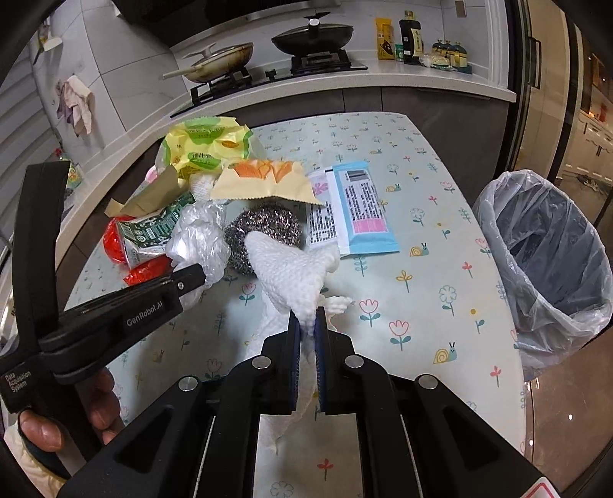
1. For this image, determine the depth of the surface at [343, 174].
That's 26.5 cm.
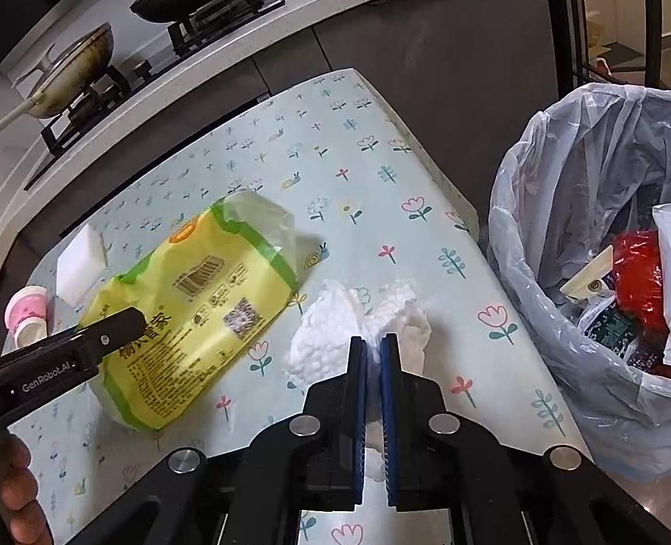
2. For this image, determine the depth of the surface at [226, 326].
That's 23.0 cm.
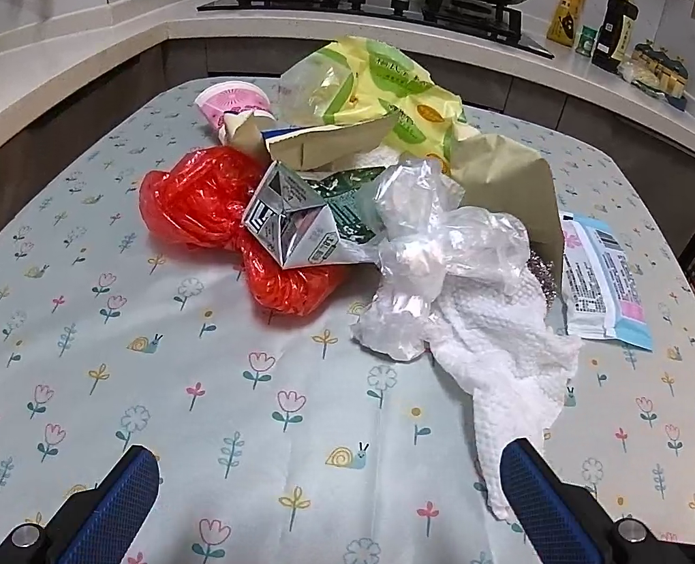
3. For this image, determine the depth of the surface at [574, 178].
That's 44.2 cm.
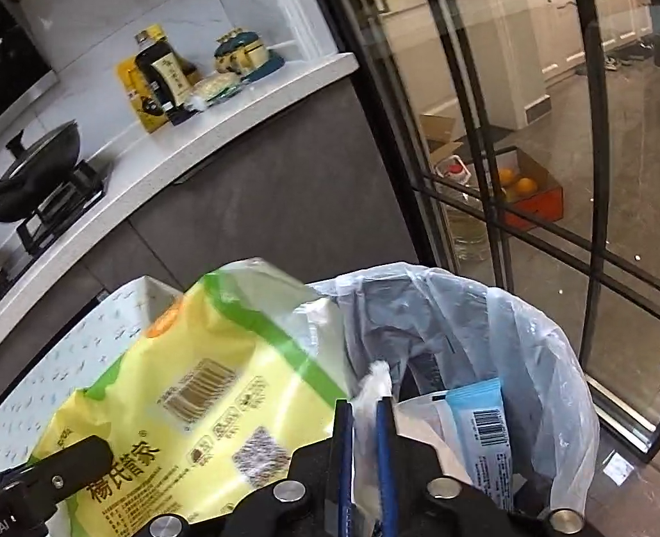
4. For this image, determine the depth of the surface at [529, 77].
That's 46.2 cm.
